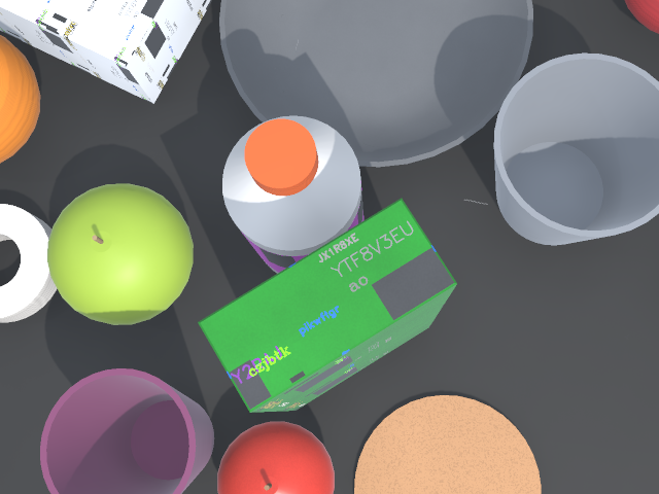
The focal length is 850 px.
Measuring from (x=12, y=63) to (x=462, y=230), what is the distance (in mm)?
269

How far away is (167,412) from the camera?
479 millimetres

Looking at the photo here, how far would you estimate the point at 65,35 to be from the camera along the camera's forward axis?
465mm

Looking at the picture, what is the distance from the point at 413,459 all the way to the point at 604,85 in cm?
22.4

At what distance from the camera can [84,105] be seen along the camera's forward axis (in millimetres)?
521

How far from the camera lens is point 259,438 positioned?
43.0cm

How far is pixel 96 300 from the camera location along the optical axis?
1.429 ft

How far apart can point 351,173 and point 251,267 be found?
129 millimetres

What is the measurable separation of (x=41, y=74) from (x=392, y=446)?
0.31 meters

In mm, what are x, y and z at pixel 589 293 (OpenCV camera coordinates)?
(149, 27, 482)

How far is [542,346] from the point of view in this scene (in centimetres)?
47.8

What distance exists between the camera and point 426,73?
0.51 m

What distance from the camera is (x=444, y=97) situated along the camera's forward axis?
0.50 meters

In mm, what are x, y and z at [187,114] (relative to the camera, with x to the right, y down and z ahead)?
(-86, -80, 516)

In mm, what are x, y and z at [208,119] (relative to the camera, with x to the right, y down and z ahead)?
(-73, -77, 515)

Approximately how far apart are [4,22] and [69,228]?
0.499ft

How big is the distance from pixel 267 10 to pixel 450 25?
11.1 centimetres

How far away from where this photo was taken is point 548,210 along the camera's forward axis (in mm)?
488
